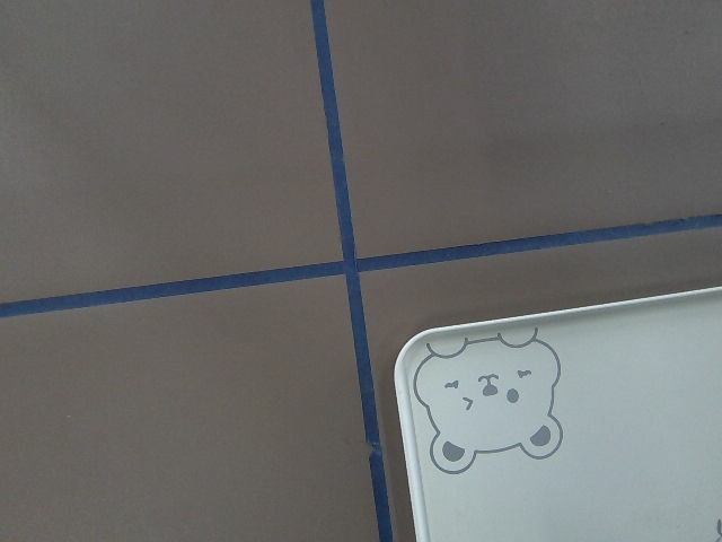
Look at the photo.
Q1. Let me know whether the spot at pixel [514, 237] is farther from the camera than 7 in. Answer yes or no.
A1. Yes.

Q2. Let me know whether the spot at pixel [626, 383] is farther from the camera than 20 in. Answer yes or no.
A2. No.

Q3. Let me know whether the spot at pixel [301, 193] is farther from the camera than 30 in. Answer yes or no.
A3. No.

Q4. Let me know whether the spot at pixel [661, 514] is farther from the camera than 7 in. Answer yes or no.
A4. Yes.

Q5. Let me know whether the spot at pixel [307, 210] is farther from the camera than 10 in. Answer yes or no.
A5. Yes.

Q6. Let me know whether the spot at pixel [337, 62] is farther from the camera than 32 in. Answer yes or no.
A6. No.

